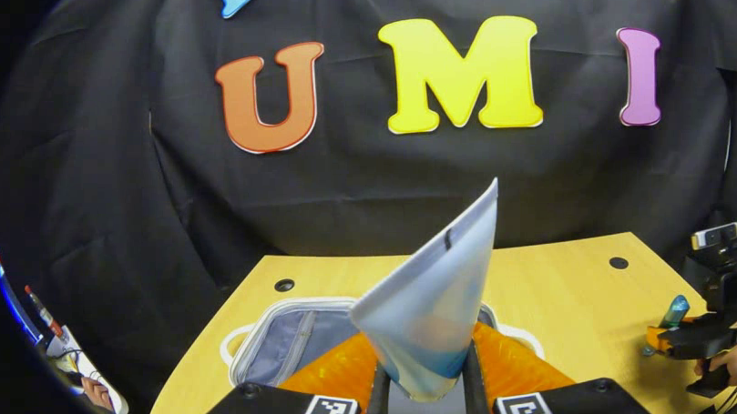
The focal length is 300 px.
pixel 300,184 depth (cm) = 69.7
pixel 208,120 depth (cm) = 69.2
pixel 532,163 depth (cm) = 54.0
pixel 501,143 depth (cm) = 54.2
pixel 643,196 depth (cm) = 49.2
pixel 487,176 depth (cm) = 57.6
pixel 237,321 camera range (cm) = 53.7
